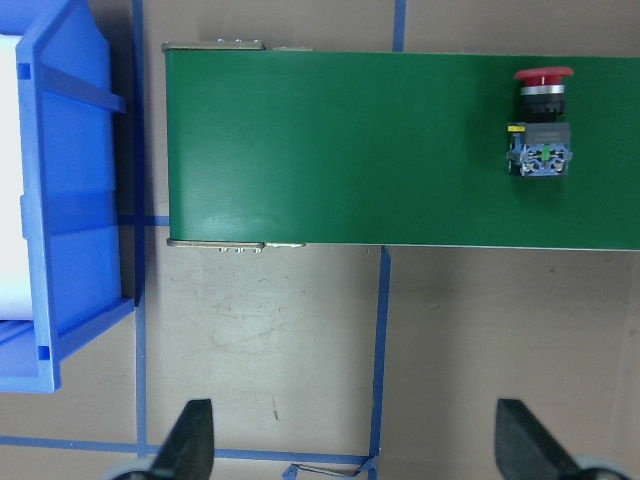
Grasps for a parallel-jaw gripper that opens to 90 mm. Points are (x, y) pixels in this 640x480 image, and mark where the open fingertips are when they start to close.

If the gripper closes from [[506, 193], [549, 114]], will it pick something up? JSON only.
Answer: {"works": false, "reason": "finger_hits_object"}

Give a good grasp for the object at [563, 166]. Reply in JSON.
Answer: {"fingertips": [[477, 130], [587, 135]]}

